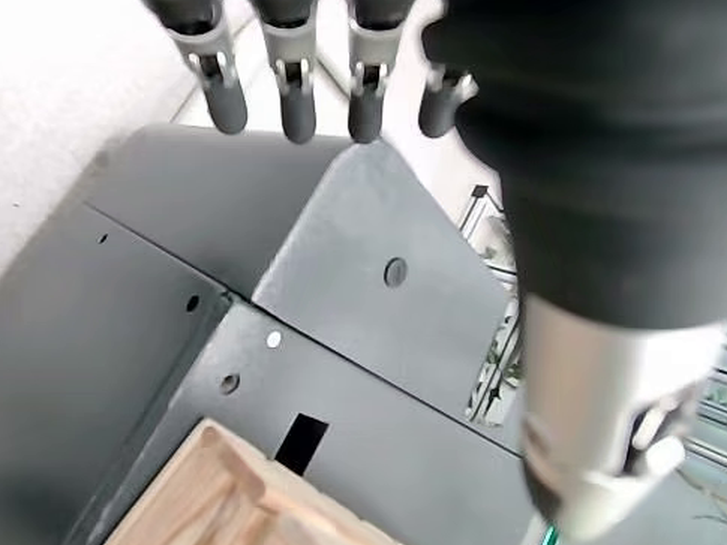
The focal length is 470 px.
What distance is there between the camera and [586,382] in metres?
0.073

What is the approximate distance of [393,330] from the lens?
0.392m

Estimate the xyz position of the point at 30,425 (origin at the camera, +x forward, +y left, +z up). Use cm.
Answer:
(34.6, 25.0, -11.6)

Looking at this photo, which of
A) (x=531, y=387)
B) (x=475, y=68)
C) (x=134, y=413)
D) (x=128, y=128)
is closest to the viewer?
(x=475, y=68)

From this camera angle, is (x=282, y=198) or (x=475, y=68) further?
(x=282, y=198)

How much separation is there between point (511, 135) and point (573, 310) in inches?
1.05

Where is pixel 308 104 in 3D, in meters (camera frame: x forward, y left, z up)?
(0.173, 0.021, 0.062)

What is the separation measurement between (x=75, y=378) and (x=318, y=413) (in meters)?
0.183

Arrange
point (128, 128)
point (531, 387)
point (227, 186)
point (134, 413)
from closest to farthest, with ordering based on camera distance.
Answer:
point (531, 387) → point (134, 413) → point (227, 186) → point (128, 128)

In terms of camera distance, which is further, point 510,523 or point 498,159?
point 510,523

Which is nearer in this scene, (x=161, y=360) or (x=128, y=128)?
(x=161, y=360)

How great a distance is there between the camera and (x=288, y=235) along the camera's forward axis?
0.296m

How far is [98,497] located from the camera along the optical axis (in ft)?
0.857

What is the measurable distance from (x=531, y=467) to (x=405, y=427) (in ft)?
1.178

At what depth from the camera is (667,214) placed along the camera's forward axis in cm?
5.5

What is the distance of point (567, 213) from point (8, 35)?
0.691 m

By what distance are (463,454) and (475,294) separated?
0.190 meters

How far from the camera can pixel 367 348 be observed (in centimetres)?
37.1

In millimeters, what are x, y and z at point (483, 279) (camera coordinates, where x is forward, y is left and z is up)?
(485, -122, -7)

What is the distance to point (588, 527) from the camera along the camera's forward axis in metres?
0.093

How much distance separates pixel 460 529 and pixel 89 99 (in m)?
0.714

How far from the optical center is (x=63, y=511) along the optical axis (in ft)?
0.894

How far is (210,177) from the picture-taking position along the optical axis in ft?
1.286
